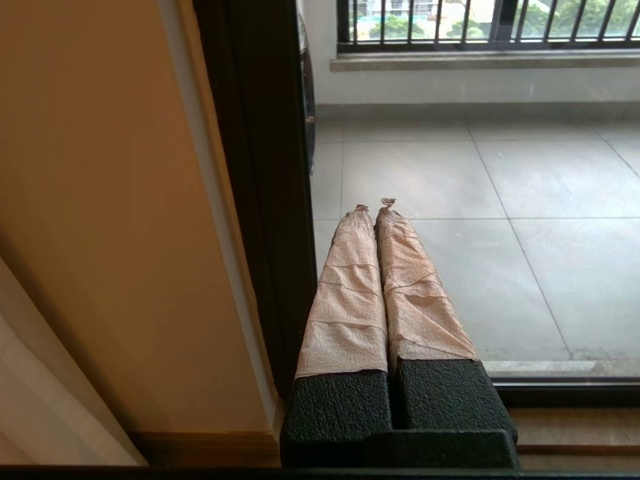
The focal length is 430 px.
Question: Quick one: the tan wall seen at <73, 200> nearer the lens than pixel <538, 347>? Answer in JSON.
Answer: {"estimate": true}

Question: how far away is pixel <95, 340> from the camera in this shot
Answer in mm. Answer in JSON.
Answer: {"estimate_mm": 721}

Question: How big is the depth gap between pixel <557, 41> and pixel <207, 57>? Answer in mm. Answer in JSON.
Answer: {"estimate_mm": 1537}

